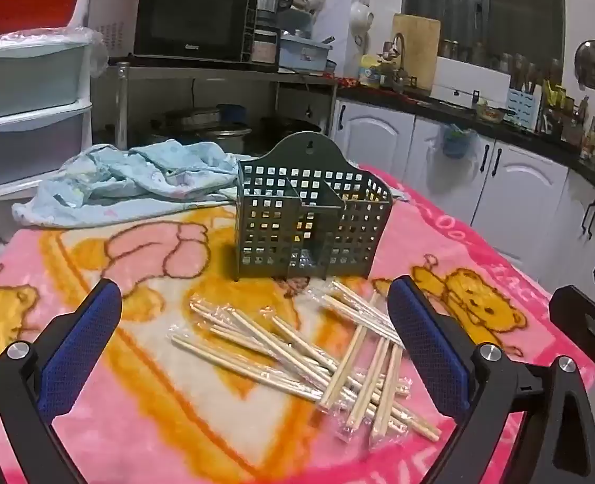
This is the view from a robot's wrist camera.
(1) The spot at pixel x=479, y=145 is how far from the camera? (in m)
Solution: around 1.29 m
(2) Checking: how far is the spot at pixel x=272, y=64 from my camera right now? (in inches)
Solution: around 42 in
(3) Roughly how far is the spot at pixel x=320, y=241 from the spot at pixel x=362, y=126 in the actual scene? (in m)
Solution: around 1.34 m
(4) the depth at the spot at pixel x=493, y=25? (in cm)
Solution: around 146 cm
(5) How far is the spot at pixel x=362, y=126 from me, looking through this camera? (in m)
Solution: around 1.55 m
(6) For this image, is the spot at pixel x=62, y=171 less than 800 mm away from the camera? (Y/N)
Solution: Y
